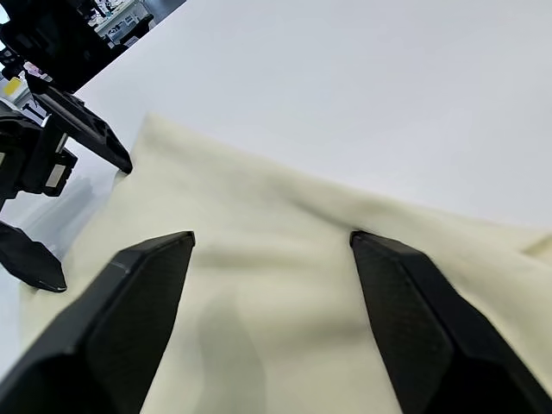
please estimate depth for the spot at pixel (152, 155)
In camera coordinates, the spot at pixel (152, 155) has a depth of 20.0 cm.
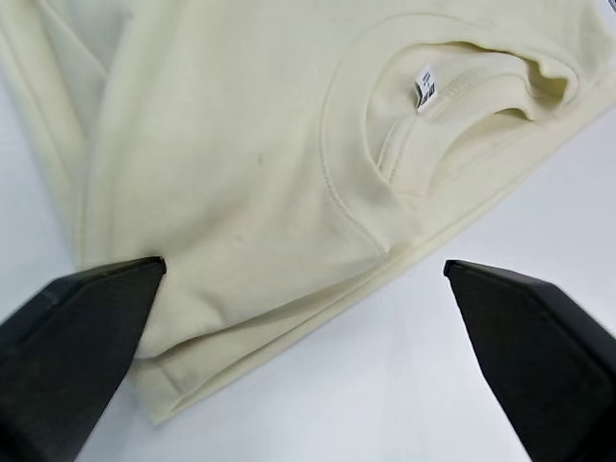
please estimate depth for the spot at pixel (229, 375)
In camera coordinates, the spot at pixel (229, 375) has a depth of 10.3 cm.
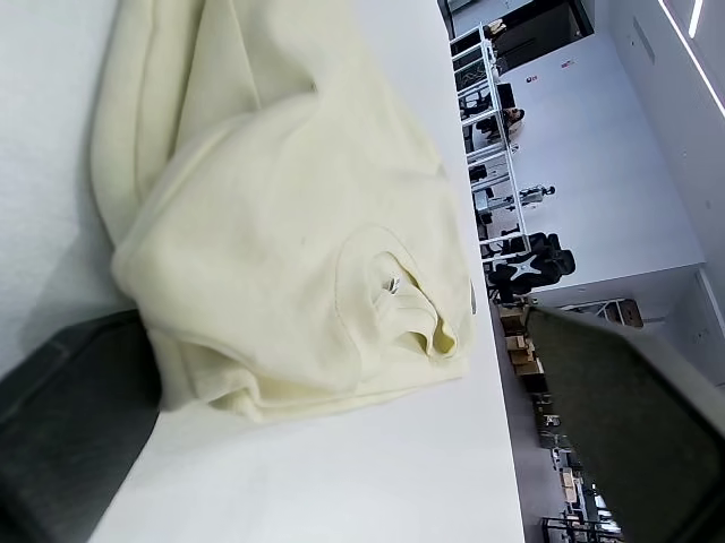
please estimate depth for the spot at pixel (96, 188)
In camera coordinates, the spot at pixel (96, 188) has a depth of 8.4 cm.
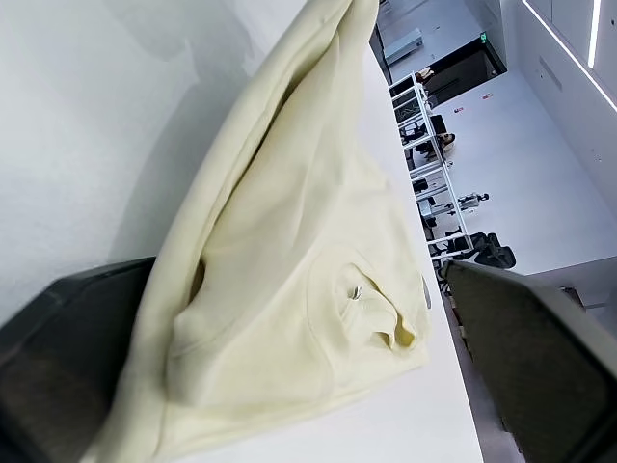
please estimate depth for the spot at pixel (217, 353)
In camera coordinates, the spot at pixel (217, 353) has a depth of 6.9 cm.
